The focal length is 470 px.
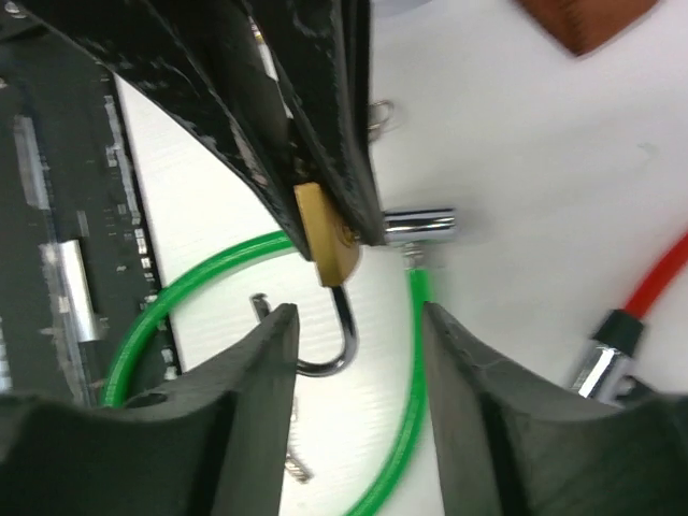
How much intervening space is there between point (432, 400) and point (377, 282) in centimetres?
15.1

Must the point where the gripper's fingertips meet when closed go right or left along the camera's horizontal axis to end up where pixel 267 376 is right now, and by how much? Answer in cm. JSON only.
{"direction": "left", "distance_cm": 2.2}

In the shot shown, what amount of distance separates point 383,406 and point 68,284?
0.22 metres

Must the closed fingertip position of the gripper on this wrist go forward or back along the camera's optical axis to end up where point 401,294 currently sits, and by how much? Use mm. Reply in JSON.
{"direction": "forward", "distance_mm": 125}

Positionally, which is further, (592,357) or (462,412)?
(592,357)

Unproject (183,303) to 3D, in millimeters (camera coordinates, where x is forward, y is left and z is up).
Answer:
(300, 102, -29)

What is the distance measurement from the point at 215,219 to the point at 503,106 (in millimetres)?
193

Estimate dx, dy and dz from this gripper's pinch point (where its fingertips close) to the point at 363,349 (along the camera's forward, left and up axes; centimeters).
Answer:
(12.5, -0.7, -3.7)

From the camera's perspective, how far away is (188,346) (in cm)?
29.6

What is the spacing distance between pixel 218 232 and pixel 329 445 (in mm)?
148

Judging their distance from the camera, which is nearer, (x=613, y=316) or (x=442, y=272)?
(x=613, y=316)

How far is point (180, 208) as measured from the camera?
1.014ft

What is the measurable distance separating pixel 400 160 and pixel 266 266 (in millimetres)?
106

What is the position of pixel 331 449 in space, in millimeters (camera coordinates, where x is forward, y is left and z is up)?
(271, 7, -112)

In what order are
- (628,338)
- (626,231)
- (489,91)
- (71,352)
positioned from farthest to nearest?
(71,352)
(489,91)
(626,231)
(628,338)

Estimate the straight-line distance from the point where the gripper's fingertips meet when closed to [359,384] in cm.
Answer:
13.6

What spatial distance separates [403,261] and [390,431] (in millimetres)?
99

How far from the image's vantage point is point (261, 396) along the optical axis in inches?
3.71

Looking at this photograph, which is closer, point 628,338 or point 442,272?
point 628,338

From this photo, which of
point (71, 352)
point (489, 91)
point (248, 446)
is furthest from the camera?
point (71, 352)

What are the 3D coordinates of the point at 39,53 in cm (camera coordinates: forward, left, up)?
(34.1, 21.8, 14.7)

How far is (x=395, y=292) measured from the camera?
0.28m

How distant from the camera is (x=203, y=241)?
0.994 ft

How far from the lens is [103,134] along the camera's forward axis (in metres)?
0.33

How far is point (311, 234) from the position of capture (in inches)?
5.20

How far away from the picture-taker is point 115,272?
312mm

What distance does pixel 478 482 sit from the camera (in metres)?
0.08
